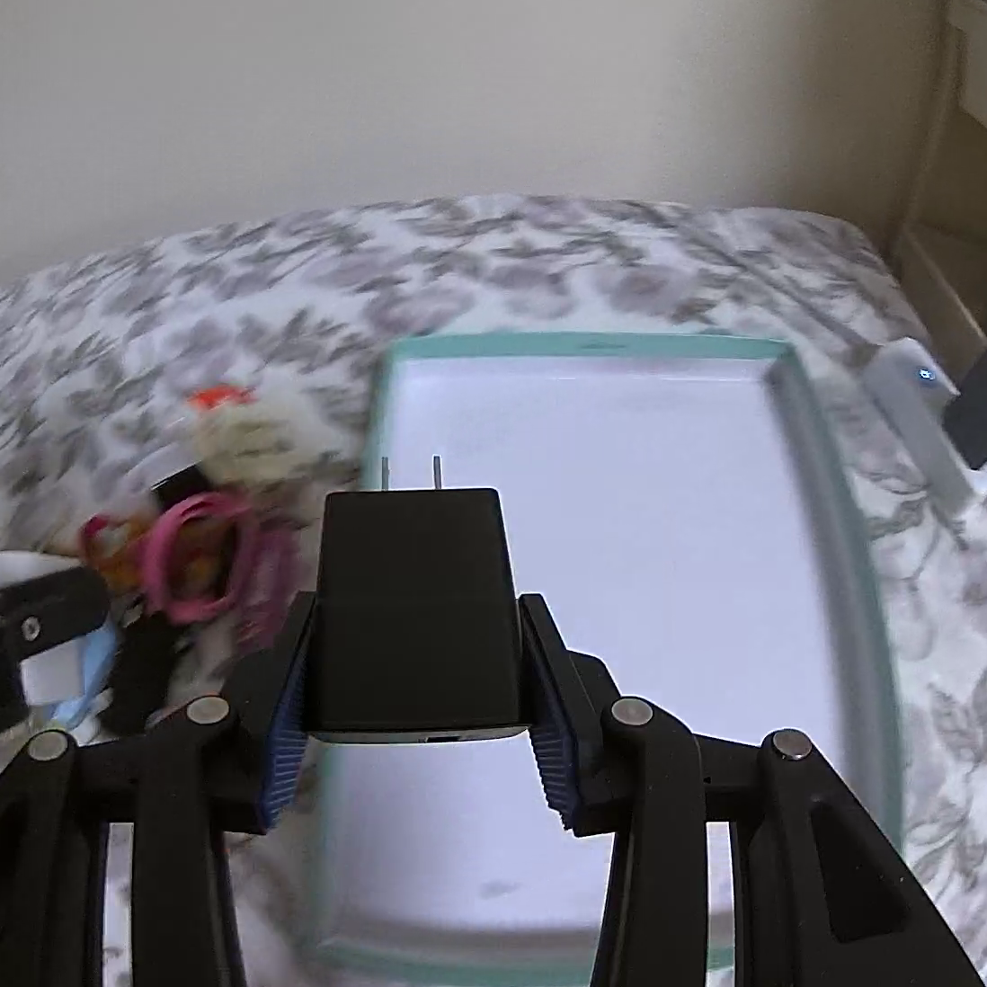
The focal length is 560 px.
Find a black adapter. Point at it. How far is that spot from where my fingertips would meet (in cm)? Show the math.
Where the fingertips would meet: at (416, 613), depth: about 12.9 cm
Black adapter: at (414, 616), depth: about 10.0 cm
Forward = object depth - fingertip depth = 10.0 - 12.9 = -2.9 cm
Right of the fingertips: about -0.1 cm
Down from the fingertips: about -0.8 cm
Total distance = sqrt(forward^2 + right^2 + down^2) = sqrt((-2.9)^2 + (-0.1)^2 + (-0.8)^2) = 3.0 cm
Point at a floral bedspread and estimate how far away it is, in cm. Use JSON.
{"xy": [15, 401], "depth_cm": 38.9}
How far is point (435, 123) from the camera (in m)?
0.400
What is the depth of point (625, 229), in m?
0.378
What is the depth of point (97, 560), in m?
0.244
